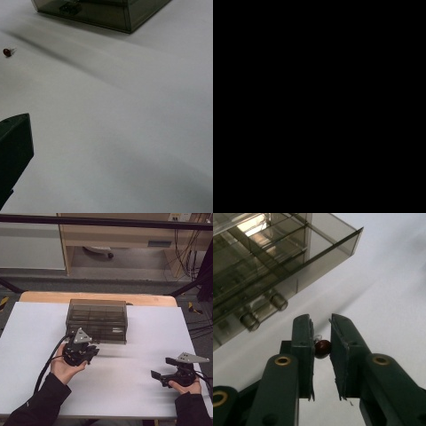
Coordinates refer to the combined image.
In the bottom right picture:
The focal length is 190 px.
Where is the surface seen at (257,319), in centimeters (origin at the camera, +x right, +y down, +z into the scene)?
(-4.2, 0.0, 12.5)

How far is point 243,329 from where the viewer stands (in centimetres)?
13.4

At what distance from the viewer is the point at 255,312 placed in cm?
12.7

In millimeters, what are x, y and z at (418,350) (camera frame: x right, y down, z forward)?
(110, 35, 227)

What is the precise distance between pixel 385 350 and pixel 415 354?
0.111 ft

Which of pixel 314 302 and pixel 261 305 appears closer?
pixel 261 305

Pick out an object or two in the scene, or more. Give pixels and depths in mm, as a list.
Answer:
- small dark-red bead (322, 348): 90 mm

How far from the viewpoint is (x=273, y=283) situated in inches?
5.10

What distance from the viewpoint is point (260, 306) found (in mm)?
129

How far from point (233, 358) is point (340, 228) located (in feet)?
0.546

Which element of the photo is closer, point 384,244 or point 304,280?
point 304,280

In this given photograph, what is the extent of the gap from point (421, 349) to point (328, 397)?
12.1cm

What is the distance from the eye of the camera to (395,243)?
332 millimetres

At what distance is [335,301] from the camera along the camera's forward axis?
25.0cm

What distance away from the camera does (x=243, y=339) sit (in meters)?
0.205

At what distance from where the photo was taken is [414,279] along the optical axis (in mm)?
290

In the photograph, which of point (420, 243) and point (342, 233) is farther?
point (420, 243)

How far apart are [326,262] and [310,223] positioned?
0.072 metres
